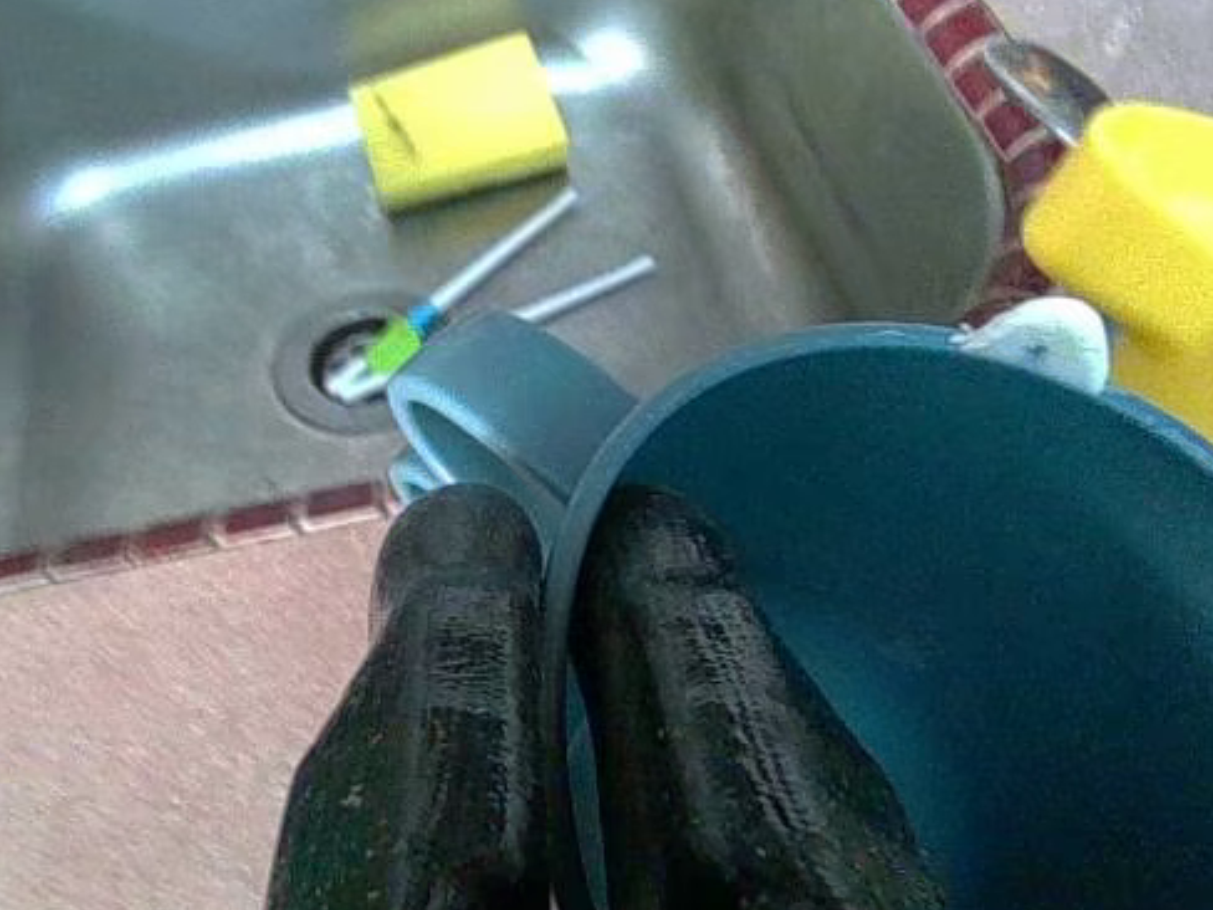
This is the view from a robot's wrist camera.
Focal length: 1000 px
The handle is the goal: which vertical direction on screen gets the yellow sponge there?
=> Down
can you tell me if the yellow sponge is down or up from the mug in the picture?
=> Up
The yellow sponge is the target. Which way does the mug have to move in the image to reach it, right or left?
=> Left
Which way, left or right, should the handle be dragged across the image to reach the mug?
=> Right
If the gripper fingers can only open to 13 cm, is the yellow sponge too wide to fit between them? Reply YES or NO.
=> NO
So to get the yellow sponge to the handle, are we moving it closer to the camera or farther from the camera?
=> Closer
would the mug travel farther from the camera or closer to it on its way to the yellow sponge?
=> Farther
